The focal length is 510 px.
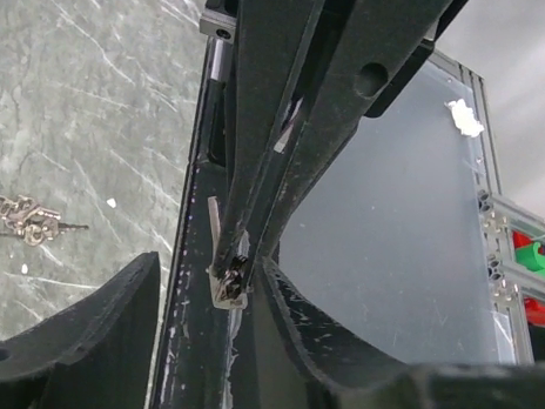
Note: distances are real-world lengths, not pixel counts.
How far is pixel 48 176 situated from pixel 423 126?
2.036 feet

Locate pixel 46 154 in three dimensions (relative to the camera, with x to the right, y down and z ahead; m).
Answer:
(-0.218, -0.048, 0.471)

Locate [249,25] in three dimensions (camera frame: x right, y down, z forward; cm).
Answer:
(-0.6, -4.5, 12.9)

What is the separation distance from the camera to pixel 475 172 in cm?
90.7

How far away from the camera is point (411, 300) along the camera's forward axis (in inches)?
27.09

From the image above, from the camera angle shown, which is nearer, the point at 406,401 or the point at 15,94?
the point at 406,401

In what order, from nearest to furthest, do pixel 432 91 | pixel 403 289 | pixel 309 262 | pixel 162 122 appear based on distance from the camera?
pixel 162 122 → pixel 309 262 → pixel 403 289 → pixel 432 91

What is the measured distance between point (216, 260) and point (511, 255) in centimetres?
81.1

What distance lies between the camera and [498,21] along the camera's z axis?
1.081 metres

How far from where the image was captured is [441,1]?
0.118 meters

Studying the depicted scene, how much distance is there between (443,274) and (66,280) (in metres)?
0.529

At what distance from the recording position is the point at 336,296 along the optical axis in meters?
0.613

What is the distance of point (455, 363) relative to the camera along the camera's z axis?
0.693 meters

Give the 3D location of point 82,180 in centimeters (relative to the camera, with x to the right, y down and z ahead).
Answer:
(-18.7, -2.4, 48.4)

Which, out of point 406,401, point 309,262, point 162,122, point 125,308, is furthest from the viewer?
point 309,262

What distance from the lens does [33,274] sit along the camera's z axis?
1.394 feet

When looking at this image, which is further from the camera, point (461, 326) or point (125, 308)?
point (461, 326)

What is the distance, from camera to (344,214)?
0.677m

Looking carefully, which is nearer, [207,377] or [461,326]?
[207,377]

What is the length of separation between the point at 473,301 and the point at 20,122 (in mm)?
651

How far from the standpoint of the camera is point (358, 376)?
0.068 m

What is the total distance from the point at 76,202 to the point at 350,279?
1.120ft

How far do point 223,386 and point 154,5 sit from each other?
458 millimetres
